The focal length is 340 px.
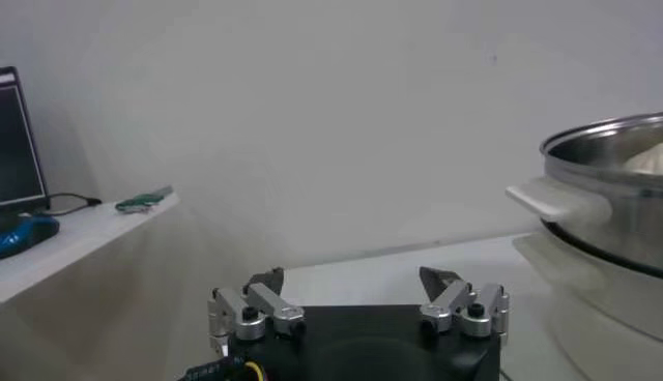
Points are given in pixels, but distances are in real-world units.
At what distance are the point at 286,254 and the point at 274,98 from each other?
30.6 cm

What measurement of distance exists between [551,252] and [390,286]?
0.937 feet

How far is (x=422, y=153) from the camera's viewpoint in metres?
0.624

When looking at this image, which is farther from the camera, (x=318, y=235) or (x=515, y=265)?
(x=318, y=235)

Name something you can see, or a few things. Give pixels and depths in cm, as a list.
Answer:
- steamer (606, 145): 39.0 cm

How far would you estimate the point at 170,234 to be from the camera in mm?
707

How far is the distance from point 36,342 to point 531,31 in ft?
4.035

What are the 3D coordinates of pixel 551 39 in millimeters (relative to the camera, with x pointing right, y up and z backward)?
(358, 254, -556)

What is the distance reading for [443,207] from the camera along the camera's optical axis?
2.117ft

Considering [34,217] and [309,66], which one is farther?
[309,66]

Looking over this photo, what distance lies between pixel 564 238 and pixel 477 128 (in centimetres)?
34.6

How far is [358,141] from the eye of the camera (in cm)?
62.9

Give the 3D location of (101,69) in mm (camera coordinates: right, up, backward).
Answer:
(-446, 236, -643)

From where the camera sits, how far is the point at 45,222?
41.2 centimetres

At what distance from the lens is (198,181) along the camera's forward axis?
676 millimetres

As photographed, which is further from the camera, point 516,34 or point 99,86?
point 99,86

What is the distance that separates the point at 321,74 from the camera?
0.605 meters

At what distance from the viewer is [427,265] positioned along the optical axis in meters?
0.593
